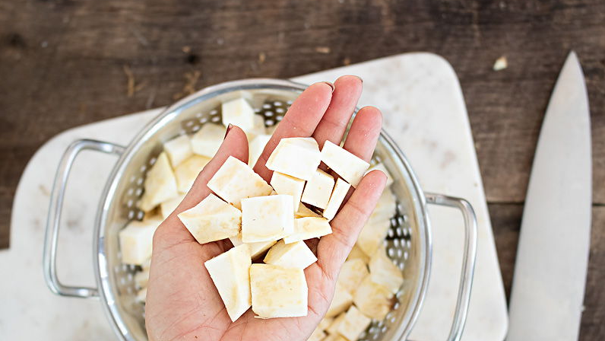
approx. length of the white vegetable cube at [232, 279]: 4.1 cm
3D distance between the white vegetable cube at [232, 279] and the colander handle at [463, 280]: 15.0 cm
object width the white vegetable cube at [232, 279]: 2.2 cm
